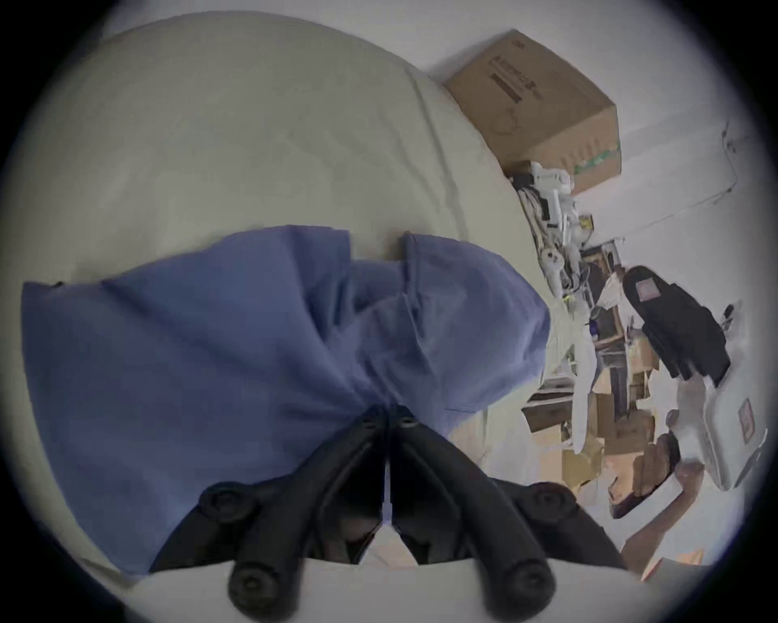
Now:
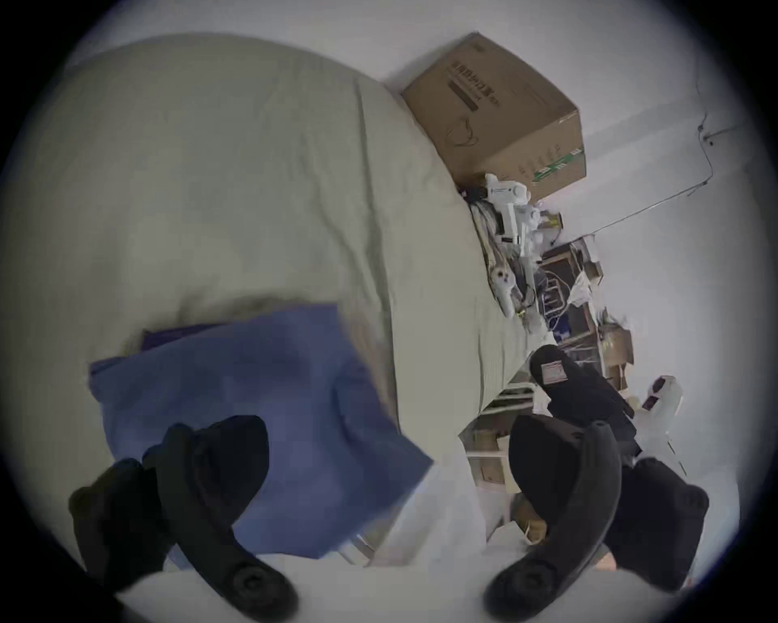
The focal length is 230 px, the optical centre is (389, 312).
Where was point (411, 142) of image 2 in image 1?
[462, 126]
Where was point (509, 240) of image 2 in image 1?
[555, 226]
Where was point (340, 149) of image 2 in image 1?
[409, 116]
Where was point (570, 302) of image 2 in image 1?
[600, 305]
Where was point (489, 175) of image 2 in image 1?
[534, 163]
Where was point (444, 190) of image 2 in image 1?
[495, 172]
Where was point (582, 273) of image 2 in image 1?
[613, 275]
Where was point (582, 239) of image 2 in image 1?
[613, 241]
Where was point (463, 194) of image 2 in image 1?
[511, 179]
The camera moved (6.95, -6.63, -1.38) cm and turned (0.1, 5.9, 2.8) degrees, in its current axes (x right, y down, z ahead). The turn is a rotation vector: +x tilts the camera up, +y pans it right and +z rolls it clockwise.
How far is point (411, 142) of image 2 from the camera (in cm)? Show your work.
Match in image 1: (462, 126)
Lens distortion: too large to triangulate
Estimated depth ≈ 53.7 cm
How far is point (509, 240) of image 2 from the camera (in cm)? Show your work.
Match in image 1: (555, 226)
Lens distortion: too large to triangulate
Estimated depth ≈ 62.7 cm
